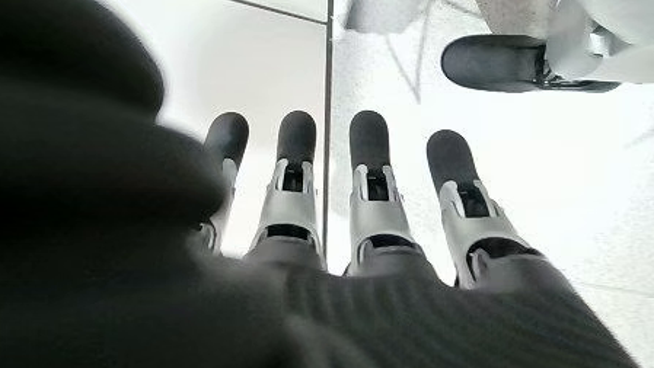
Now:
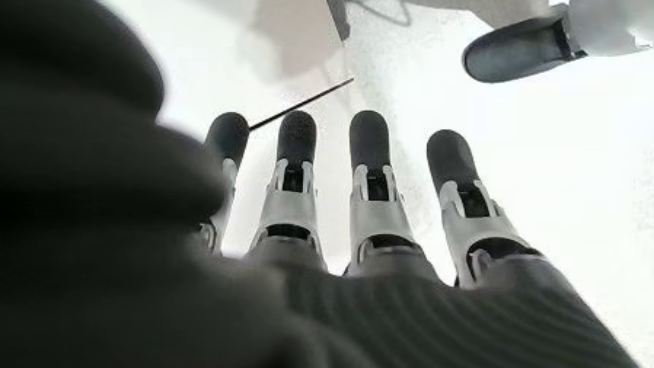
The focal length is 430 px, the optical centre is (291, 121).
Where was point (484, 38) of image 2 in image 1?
[468, 39]
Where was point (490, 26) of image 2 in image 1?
[482, 29]
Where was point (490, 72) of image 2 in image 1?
[465, 74]
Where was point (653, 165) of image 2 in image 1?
[576, 221]
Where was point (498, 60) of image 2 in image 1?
[475, 64]
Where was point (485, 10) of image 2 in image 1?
[484, 11]
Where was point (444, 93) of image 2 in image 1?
[413, 79]
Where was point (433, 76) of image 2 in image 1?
[409, 57]
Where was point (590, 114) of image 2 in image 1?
[540, 150]
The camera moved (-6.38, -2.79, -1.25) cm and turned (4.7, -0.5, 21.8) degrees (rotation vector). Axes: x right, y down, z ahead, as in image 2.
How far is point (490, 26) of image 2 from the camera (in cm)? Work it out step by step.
Same point in image 1: (482, 29)
Lens distortion: small
Without the rotation = (482, 29) rotated by (-4.7, 0.5, -21.8) degrees = (442, 1)
Shift in x = 442 - 490 = -48 px
Pixels from centre = 442 - 291 = 151 px
Depth = (focal length · move right - pixels from centre · move ahead) / shift = (430 · (-6.38) - 151 · (-1.25)) / (-48) = (-2743.4 - (-188.75)) / (-48) = -2554.65 / (-48) = 53.2 cm
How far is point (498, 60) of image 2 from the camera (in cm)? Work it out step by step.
Same point in image 1: (475, 64)
Lens distortion: small
Without the rotation = (475, 64) rotated by (-4.7, 0.5, -21.8) degrees = (449, 35)
Shift in x = 449 - 498 = -49 px
Pixels from centre = 449 - 291 = 158 px
Depth = (focal length · move right - pixels from centre · move ahead) / shift = (430 · (-6.38) - 158 · (-1.25)) / (-49) = (-2743.4 - (-197.5)) / (-49) = -2545.9 / (-49) = 52.0 cm
